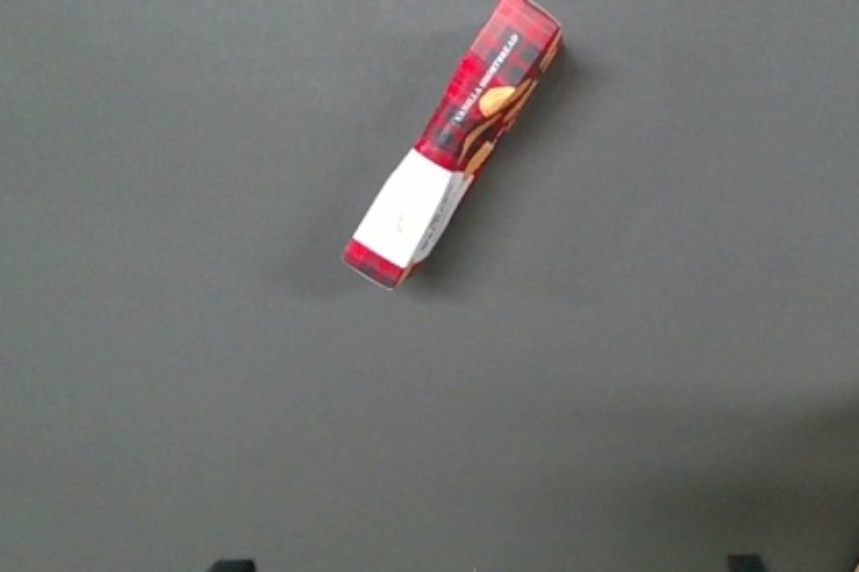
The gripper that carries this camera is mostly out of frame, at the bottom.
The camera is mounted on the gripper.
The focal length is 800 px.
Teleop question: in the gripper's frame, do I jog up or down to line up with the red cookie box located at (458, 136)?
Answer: Up.
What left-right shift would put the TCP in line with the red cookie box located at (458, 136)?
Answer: Left: 41 mm.
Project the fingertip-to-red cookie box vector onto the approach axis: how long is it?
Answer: 361 mm.
